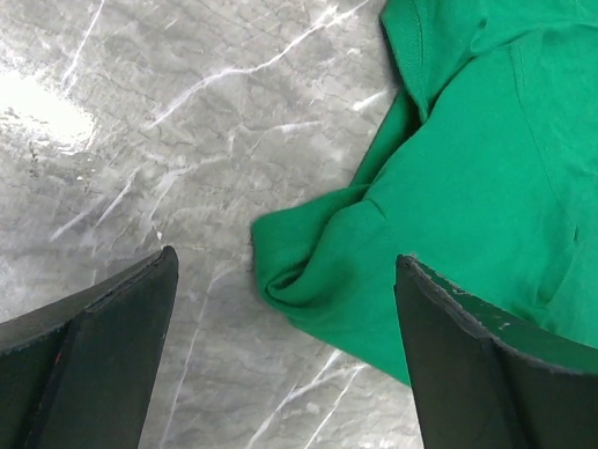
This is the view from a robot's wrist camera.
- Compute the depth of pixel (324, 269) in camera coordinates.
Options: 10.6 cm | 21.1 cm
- 21.1 cm
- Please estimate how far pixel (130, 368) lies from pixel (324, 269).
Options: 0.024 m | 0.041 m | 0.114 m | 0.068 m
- 0.114 m
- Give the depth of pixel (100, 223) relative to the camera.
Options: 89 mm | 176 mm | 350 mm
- 176 mm
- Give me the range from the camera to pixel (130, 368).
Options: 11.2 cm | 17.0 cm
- 11.2 cm
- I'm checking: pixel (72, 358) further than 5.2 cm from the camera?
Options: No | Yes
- Yes
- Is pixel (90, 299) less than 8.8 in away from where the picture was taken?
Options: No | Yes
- Yes
